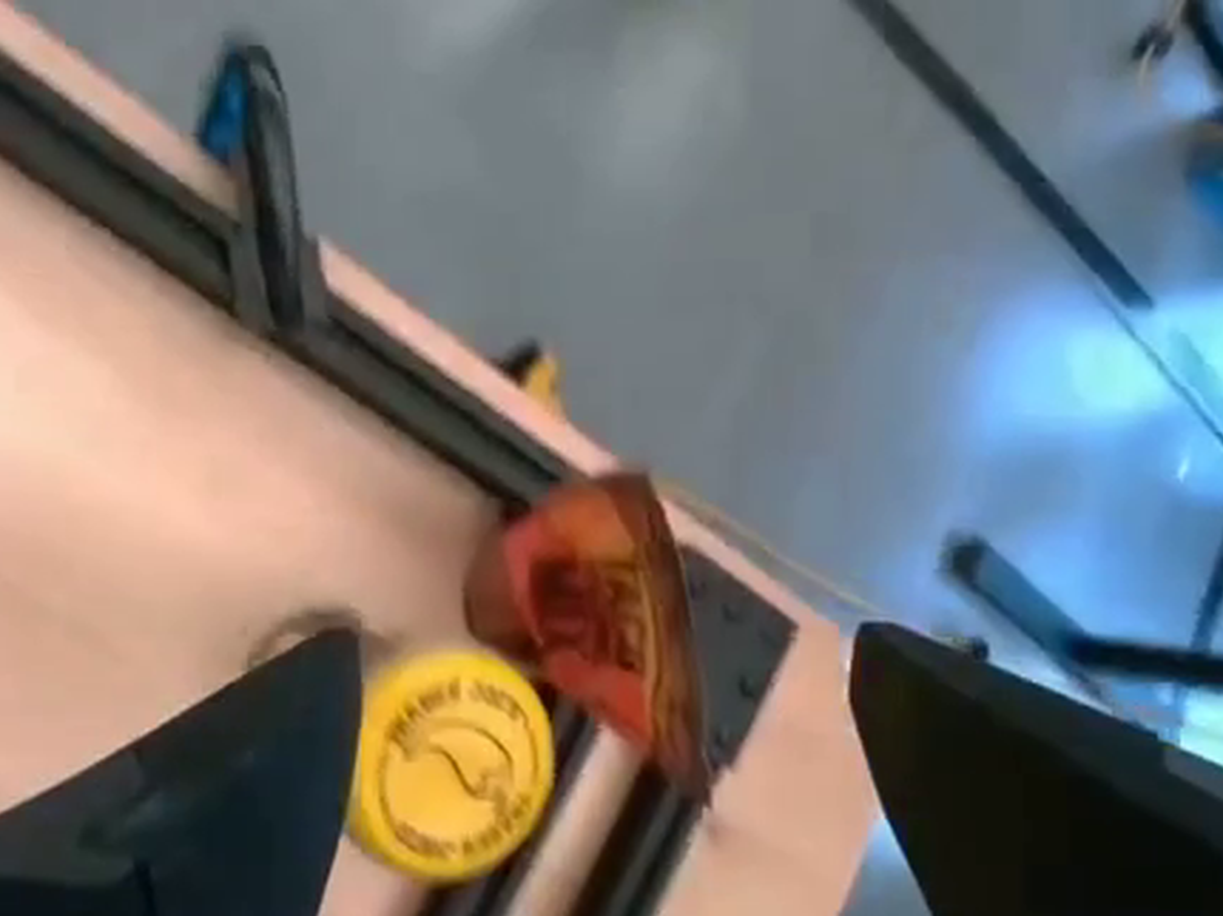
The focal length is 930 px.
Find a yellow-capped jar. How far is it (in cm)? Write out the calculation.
Position in the image: (450, 760)
Endpoints: (438, 883), (472, 649)
Size in the image = √((472 - 438)² + (883 - 649)²) = 236 px
True size ≈ 5.2 cm
Distance = focal length × true size / size in the image = 930 × 5.2 / 236 = 20.5 cm
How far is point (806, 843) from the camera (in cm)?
38.7
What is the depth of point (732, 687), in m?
0.34
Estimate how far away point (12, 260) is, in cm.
26.0
